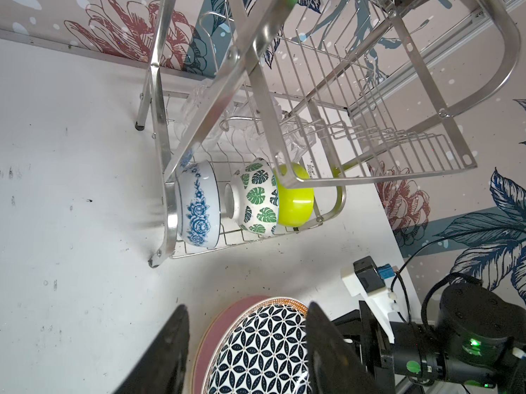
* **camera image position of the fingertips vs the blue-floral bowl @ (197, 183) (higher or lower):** lower
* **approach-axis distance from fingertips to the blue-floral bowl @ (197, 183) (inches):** 7.8
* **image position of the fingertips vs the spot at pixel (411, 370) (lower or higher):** higher
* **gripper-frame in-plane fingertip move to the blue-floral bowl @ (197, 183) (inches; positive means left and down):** 2.2, 1.9
